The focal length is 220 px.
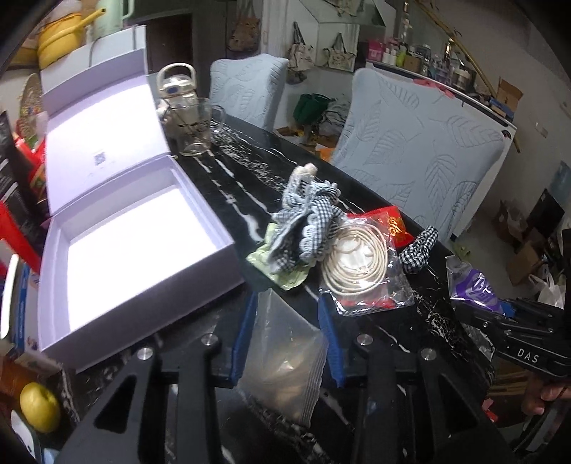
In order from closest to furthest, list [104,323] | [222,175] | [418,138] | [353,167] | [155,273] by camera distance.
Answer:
[104,323] < [155,273] < [222,175] < [418,138] < [353,167]

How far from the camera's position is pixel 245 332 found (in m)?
0.088

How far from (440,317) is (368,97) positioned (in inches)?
22.15

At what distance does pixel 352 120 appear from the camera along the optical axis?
533mm

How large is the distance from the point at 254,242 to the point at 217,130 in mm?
408

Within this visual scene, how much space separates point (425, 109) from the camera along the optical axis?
404 millimetres

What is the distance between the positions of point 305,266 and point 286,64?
533 millimetres

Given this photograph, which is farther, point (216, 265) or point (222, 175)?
point (222, 175)

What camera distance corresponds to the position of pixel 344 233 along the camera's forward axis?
23.0 cm

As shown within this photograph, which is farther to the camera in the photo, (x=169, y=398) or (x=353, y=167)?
(x=353, y=167)

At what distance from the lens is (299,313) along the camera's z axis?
0.635 ft

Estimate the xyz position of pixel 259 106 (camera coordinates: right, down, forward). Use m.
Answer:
(-0.070, -0.380, 0.531)

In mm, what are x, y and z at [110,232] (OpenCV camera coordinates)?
(-250, -13, 240)

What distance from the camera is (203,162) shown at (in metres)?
0.375

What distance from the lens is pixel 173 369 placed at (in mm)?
63

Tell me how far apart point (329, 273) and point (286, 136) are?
76.88 inches

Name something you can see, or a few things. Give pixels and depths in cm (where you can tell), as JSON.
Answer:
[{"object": "white kettle", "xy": [177, 86], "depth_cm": 35.0}, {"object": "black marble table", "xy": [421, 321], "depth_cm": 18.7}, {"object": "dark checked scrunchie", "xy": [421, 246], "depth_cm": 22.9}, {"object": "yellow fruit", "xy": [39, 407]}, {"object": "clear zip bag", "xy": [286, 361]}, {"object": "open lilac box", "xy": [132, 250], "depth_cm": 22.4}]

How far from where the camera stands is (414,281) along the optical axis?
221mm
